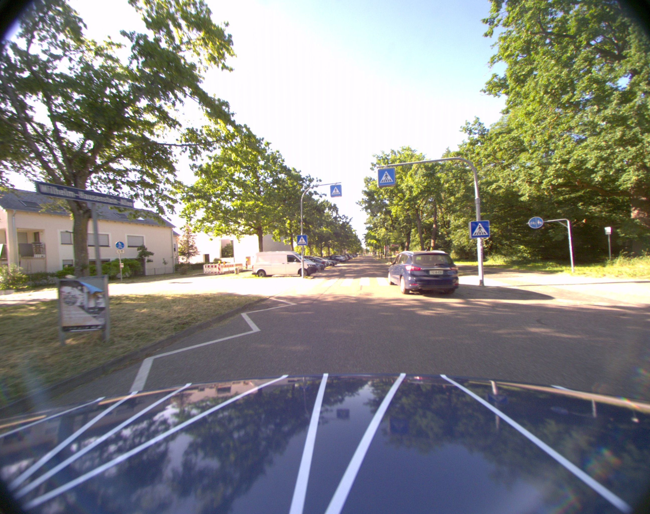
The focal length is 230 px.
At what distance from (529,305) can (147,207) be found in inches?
511

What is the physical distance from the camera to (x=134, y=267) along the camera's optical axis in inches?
1043

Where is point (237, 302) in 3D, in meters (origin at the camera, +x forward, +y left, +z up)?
(8.44, 3.29, -1.57)

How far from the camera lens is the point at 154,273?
3112cm

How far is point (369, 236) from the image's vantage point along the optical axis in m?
66.2

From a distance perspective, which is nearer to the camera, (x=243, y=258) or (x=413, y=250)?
(x=243, y=258)

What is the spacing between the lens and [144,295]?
11442 millimetres

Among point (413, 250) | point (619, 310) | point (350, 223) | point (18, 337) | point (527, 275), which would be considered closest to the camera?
point (18, 337)

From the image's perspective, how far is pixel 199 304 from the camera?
7897mm

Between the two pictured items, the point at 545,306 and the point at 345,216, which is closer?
the point at 545,306

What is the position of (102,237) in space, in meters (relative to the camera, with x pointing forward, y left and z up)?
(26.18, 25.61, 2.56)

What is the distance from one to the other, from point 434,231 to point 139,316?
41115 millimetres

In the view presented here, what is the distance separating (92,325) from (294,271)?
13.9 m

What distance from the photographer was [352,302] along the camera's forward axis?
8030 millimetres

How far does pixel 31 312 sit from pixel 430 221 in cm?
4594

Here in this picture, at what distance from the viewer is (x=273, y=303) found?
8.62 m

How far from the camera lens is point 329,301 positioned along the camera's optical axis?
8.55 meters

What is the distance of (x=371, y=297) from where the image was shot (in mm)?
8877

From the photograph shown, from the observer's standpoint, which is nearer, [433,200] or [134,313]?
[134,313]

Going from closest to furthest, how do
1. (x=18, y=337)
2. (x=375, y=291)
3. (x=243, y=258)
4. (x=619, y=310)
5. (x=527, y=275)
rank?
1. (x=18, y=337)
2. (x=619, y=310)
3. (x=375, y=291)
4. (x=527, y=275)
5. (x=243, y=258)

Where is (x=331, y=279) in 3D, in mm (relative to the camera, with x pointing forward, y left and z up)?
(15828, -395, -1408)

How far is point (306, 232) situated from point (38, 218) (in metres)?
26.6

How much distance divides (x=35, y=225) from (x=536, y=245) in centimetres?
4389
